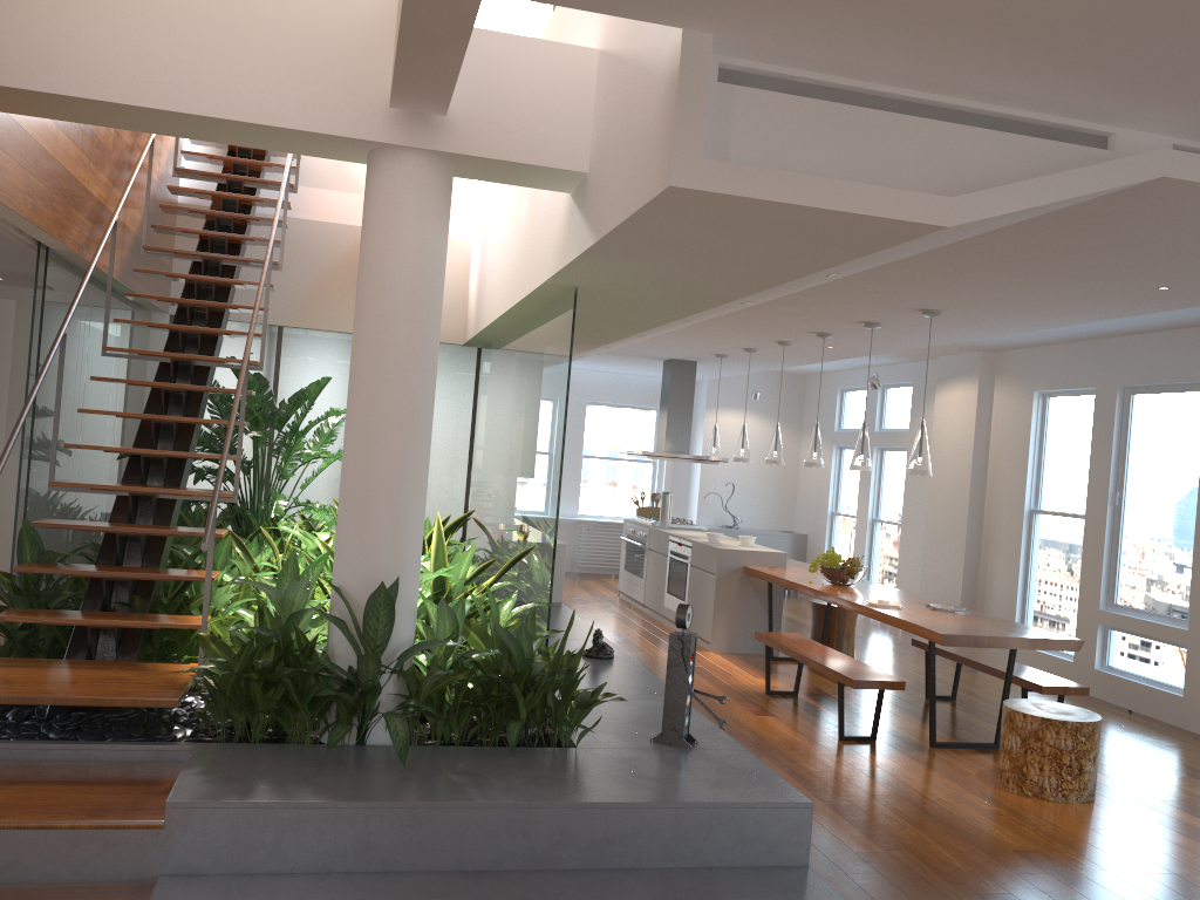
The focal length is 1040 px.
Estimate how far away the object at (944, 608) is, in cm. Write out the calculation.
Opposite edges: (928, 604), (966, 611)
True size ≈ 24.9 cm
Apparent size = √((966 − 928)² + (611 − 604)²) = 39 px
Depth = focal length × true size / apparent size = 1040 × 24.9 / 39 = 664.0 cm
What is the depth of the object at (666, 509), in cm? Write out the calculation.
Opposite edges: (666, 491), (664, 527)
True size ≈ 35.8 cm
Apparent size = √((666 − 664)² + (527 − 491)²) = 36 px
Depth = focal length × true size / apparent size = 1040 × 35.8 / 36 = 1034.2 cm
